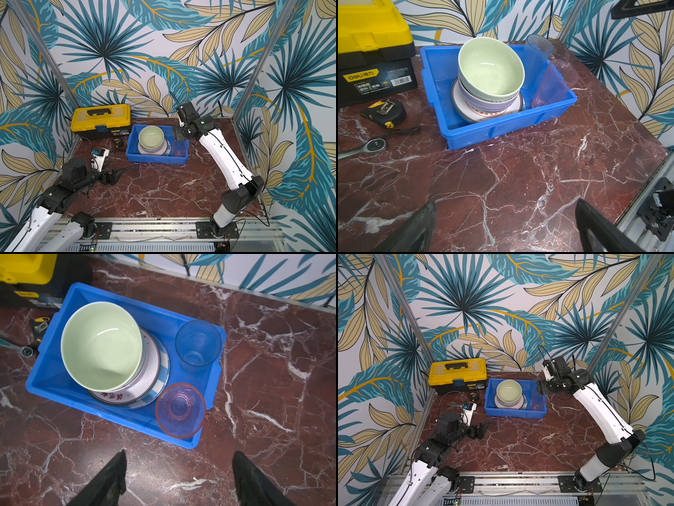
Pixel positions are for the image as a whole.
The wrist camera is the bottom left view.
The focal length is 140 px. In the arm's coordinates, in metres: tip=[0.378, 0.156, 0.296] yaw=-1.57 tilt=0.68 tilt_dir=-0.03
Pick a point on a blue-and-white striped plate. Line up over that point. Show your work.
Blue-and-white striped plate: at (164, 363)
Spot straight below the gripper: (174, 422)
Offset right in the picture ≈ -0.027 m
Offset up in the picture ≈ 0.142 m
Picture right, in the arm's axes = (cos(yaw), sin(yaw)) = (cos(-1.57), sin(-1.57)) = (0.001, -1.000)
Picture up, in the arm's axes = (-sin(yaw), cos(yaw)) = (1.000, 0.001)
Move = offset right × picture right + offset up × picture up = -0.027 × (0.001, -1.000) + 0.142 × (1.000, 0.001) = (0.142, 0.027) m
Goal = tip + move = (0.378, 0.156) + (0.142, 0.027) = (0.520, 0.183) m
Distance to move = √(0.142² + 0.027²) = 0.145 m
Lined up already (within 0.02 m)? 0.145 ≥ 0.02, so no
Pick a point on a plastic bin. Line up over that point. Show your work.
Plastic bin: at (50, 371)
Spot straight below the gripper: (174, 422)
Offset right in the picture ≈ -0.280 m
Offset up in the picture ≈ 0.109 m
Picture right, in the arm's axes = (cos(yaw), sin(yaw)) = (cos(-1.57), sin(-1.57)) = (0.001, -1.000)
Picture up, in the arm's axes = (-sin(yaw), cos(yaw)) = (1.000, 0.001)
Move = offset right × picture right + offset up × picture up = -0.280 × (0.001, -1.000) + 0.109 × (1.000, 0.001) = (0.109, 0.280) m
Goal = tip + move = (0.378, 0.156) + (0.109, 0.280) = (0.487, 0.436) m
Distance to move = √(0.109² + 0.280²) = 0.300 m
Lined up already (within 0.02 m)? 0.300 ≥ 0.02, so no
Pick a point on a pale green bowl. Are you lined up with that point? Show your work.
Pale green bowl: at (101, 345)
Spot straight below the gripper: (174, 422)
Offset right in the picture ≈ -0.164 m
Offset up in the picture ≈ 0.161 m
Picture right, in the arm's axes = (cos(yaw), sin(yaw)) = (cos(-1.57), sin(-1.57)) = (0.001, -1.000)
Picture up, in the arm's axes = (-sin(yaw), cos(yaw)) = (1.000, 0.001)
Move = offset right × picture right + offset up × picture up = -0.164 × (0.001, -1.000) + 0.161 × (1.000, 0.001) = (0.161, 0.164) m
Goal = tip + move = (0.378, 0.156) + (0.161, 0.164) = (0.539, 0.320) m
Distance to move = √(0.161² + 0.164²) = 0.230 m
Lined up (within 0.02 m)? 0.230 ≥ 0.02, so no
